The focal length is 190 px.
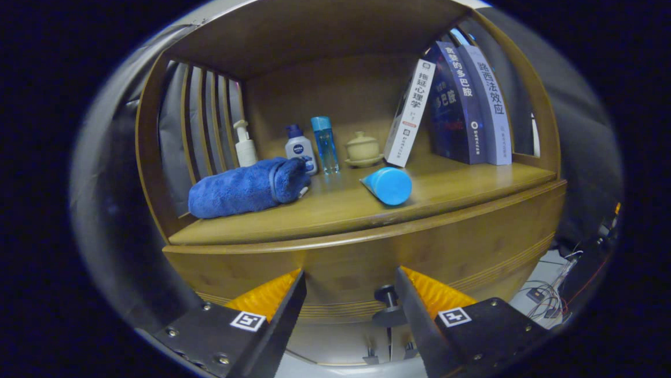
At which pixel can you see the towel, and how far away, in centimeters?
(246, 186), 20.8 centimeters

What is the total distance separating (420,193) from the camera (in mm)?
169

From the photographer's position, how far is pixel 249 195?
20.7cm

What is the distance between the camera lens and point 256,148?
487 mm

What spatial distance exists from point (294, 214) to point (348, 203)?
0.056m

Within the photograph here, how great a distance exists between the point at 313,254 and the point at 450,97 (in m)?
0.342

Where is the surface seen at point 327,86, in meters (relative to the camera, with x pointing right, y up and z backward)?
(-0.028, 0.313, -0.438)

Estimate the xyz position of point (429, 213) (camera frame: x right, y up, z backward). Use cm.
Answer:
(7.5, -2.2, -13.7)

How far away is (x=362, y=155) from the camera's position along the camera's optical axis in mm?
378

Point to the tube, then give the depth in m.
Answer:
[388, 185], 0.148 m

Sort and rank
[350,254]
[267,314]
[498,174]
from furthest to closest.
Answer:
[498,174] > [350,254] > [267,314]

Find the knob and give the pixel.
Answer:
(388, 300)

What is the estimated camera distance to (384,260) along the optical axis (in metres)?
0.131

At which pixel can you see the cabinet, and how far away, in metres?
(347, 255), 0.132 metres

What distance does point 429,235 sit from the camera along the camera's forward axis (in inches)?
4.89

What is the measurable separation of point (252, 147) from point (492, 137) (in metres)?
0.472

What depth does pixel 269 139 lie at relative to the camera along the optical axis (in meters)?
0.481

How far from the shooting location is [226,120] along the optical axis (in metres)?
0.360

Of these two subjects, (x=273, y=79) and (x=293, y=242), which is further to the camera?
(x=273, y=79)

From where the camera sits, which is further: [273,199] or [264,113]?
[264,113]

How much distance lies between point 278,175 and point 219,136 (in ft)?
0.798
